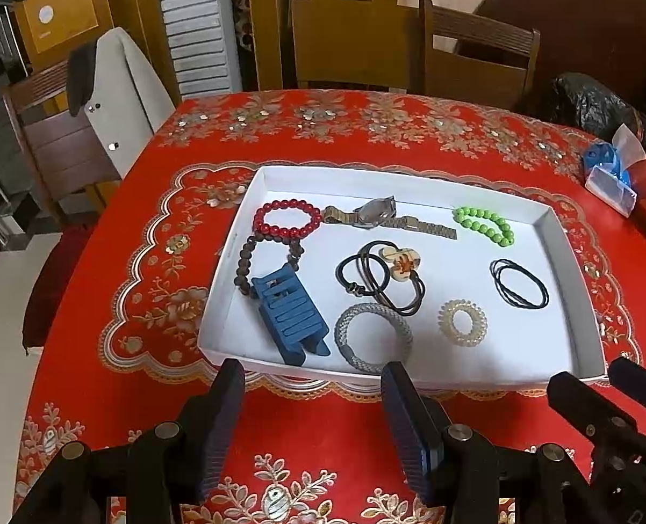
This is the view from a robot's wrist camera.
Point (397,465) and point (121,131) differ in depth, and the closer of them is point (397,465).
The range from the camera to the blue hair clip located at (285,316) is 209 mm.
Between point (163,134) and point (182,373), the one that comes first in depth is point (182,373).
